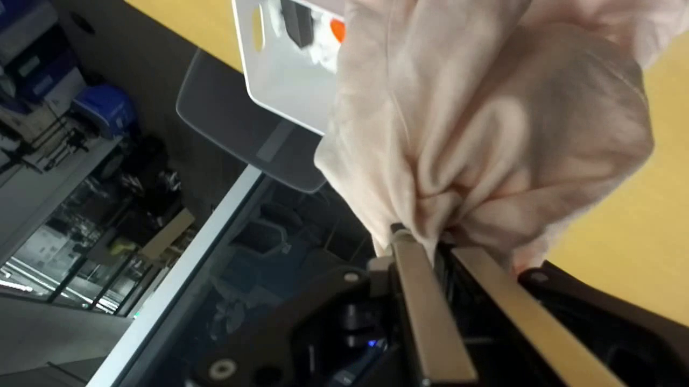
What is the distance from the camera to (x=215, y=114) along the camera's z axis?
1152mm

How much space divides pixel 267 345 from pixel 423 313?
0.04 metres

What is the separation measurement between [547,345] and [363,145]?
9.6cm

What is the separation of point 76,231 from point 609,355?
22.194 ft

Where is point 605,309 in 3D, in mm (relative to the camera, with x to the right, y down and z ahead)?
(69, 31, 106)

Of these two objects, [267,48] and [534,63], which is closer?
[534,63]

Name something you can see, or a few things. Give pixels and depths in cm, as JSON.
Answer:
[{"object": "pale peach-pink cloth shirt", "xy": [484, 123], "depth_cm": 14.7}]

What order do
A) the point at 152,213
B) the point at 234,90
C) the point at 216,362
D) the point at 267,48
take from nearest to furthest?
1. the point at 216,362
2. the point at 267,48
3. the point at 234,90
4. the point at 152,213

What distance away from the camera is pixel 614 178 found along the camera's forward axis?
15.1 cm

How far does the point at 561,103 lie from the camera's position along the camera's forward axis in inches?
5.96

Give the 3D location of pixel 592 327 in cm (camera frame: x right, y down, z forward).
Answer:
(6.7, 3.6, 10.7)

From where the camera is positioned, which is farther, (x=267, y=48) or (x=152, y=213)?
(x=152, y=213)

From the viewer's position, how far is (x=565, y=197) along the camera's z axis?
0.15 metres

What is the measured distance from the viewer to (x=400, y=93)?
0.15 meters

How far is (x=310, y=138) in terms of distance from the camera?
120.9 cm

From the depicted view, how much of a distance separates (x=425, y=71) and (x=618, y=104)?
76 millimetres

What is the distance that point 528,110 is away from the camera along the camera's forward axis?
14.6 cm

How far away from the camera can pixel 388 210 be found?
15.5 cm
